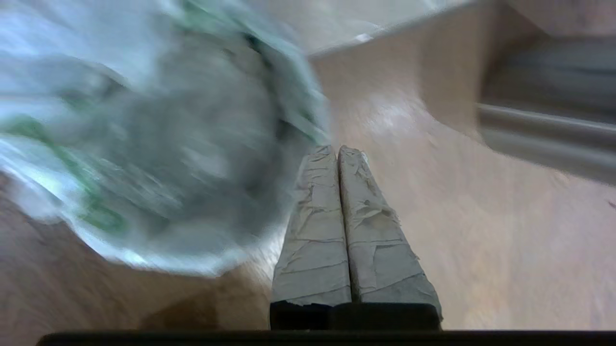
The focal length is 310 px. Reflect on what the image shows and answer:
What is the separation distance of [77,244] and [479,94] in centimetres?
74.8

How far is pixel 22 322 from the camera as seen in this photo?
51.9cm

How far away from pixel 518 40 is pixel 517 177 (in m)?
0.28

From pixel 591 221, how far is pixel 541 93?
48.3 cm

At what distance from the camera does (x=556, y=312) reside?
78.7cm

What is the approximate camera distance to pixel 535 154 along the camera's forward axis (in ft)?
1.77

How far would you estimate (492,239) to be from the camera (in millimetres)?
704

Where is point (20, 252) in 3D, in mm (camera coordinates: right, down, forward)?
(-453, 121, 485)

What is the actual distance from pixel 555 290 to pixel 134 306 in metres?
0.95

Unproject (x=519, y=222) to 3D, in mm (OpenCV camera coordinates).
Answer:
(482, 108, 706)

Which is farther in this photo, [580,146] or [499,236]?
[499,236]

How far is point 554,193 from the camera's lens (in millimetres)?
704

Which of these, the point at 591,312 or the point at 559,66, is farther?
the point at 591,312

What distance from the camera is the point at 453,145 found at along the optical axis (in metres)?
0.61

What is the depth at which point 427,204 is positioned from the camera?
0.64 meters

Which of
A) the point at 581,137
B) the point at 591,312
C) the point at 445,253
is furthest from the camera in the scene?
the point at 591,312

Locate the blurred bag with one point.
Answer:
[144, 144]

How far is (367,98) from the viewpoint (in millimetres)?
538
